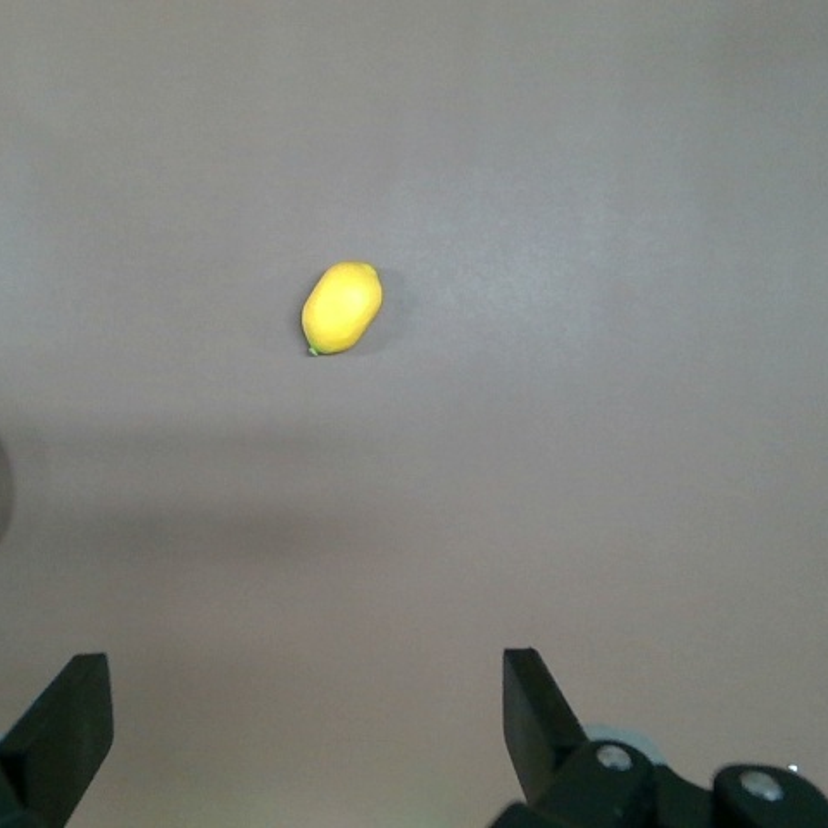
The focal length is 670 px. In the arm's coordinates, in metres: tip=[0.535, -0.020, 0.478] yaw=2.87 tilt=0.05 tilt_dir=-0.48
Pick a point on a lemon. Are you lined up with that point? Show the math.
Lemon: at (345, 297)
Where the gripper would land: (361, 426)
Gap right in the picture ≈ -0.011 m
Gap up in the picture ≈ 0.117 m
Picture right, in the arm's axes = (cos(yaw), sin(yaw)) = (cos(2.87), sin(2.87)) = (-0.963, 0.268)
Picture up, in the arm's axes = (-sin(yaw), cos(yaw)) = (-0.268, -0.963)
Move = gap right × picture right + gap up × picture up = -0.011 × (-0.963, 0.268) + 0.117 × (-0.268, -0.963) = (-0.021, -0.116) m
Goal = tip + move = (0.535, -0.020) + (-0.021, -0.116) = (0.514, -0.136) m
Length of the move = √((-0.021)² + (-0.116)²) = 0.118 m
Lined up (within 0.02 m)? 0.118 ≥ 0.02, so no
